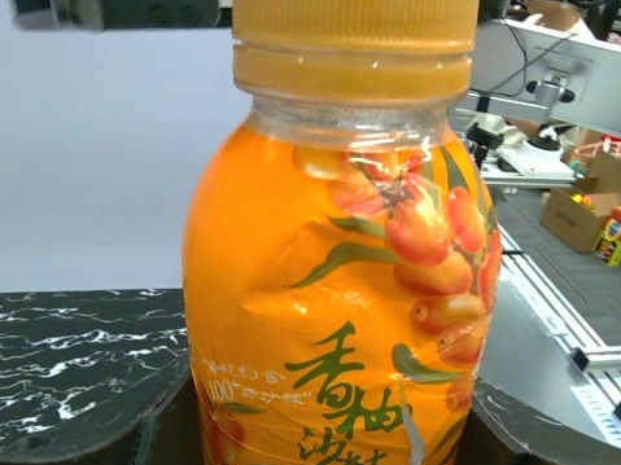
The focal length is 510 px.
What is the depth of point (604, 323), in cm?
232.9
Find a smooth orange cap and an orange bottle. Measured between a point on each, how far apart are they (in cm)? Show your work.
Smooth orange cap: at (357, 30), depth: about 6.8 cm
Orange bottle: at (332, 302), depth: about 7.9 cm
Gap across the image: about 3.7 cm
Depth gap = 7.9 - 6.8 = 1.1 cm
Straight-line distance = sqrt(gap across the image^2 + depth gap^2) = sqrt(3.7^2 + 1.1^2) = 3.9 cm
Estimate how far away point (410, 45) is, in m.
0.070
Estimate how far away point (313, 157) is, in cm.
7.7
